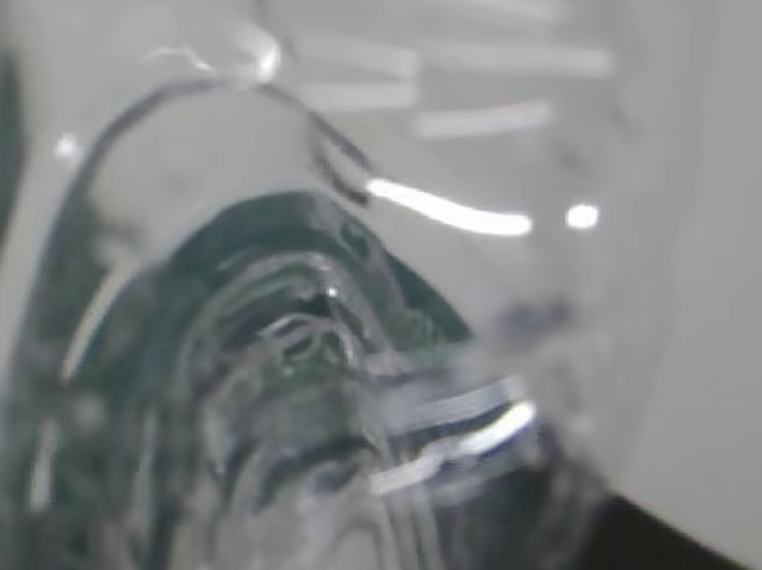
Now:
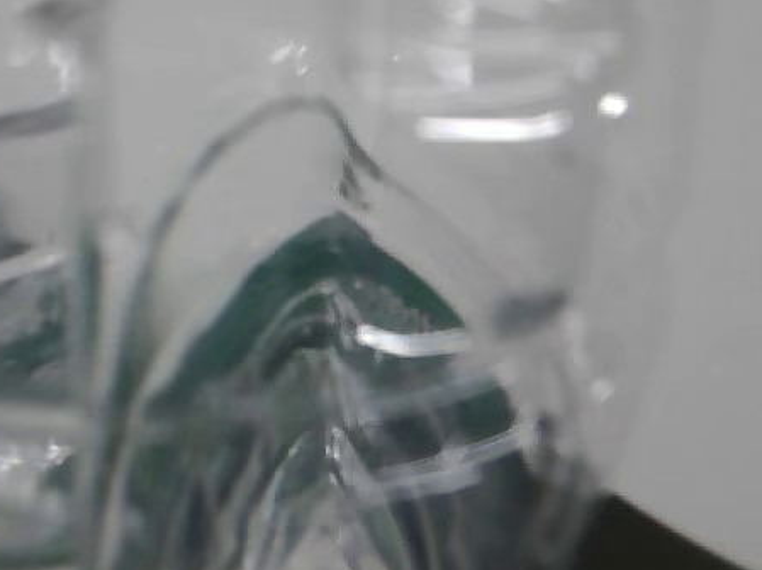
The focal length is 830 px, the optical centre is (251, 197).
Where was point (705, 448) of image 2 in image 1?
out of view
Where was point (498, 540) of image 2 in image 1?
on the gripper
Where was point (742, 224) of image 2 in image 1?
out of view
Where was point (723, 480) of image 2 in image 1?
out of view
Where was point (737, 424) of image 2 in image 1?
out of view
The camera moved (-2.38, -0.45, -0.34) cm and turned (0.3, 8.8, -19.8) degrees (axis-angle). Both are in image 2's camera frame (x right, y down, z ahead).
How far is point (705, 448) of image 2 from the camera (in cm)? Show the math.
Same point in image 1: out of view, so can't triangulate
Depth by eye ≈ 31.3 cm
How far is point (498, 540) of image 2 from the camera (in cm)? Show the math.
Same point in image 1: it moves with the camera, so can't triangulate
Depth by eye ≈ 7.5 cm
